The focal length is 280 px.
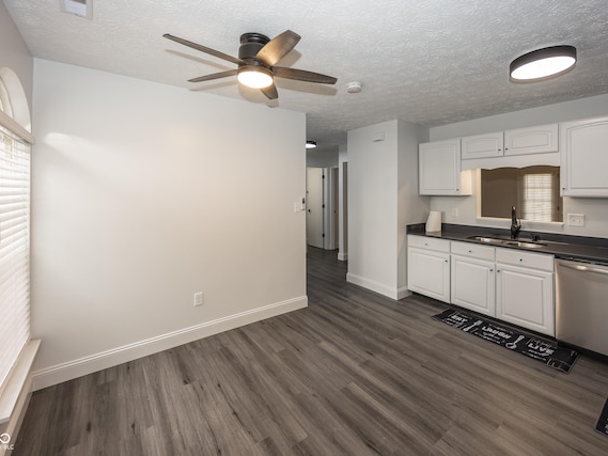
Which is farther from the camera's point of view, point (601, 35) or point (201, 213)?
point (201, 213)

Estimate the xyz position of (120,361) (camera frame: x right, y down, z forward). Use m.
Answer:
(-1.58, 1.16, 2.55)

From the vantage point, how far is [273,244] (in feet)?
11.1

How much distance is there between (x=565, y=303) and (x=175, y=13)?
12.2 feet

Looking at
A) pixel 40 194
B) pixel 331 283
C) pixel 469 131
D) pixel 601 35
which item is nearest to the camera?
pixel 601 35

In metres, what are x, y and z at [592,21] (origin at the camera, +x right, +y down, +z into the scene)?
(1.69, -1.21, 1.58)

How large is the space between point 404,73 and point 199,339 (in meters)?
3.11

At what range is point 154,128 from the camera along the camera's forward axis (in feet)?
8.63

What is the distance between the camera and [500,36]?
1.77m

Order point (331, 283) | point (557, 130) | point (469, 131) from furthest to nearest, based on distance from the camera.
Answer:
1. point (331, 283)
2. point (469, 131)
3. point (557, 130)

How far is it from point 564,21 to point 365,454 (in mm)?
2741

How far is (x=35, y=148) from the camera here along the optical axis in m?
2.21

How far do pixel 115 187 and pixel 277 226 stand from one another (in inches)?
63.0

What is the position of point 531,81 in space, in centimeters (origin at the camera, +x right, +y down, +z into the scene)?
(180, -116, 216)

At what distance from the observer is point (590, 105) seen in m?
2.76

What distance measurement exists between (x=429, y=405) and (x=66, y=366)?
276cm

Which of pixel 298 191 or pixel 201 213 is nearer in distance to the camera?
pixel 201 213

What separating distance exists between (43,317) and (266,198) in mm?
2128

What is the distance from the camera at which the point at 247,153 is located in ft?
10.3

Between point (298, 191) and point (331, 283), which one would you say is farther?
point (331, 283)

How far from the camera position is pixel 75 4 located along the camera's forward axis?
157cm

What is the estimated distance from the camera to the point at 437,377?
220 centimetres

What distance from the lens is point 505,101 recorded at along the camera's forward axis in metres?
2.96
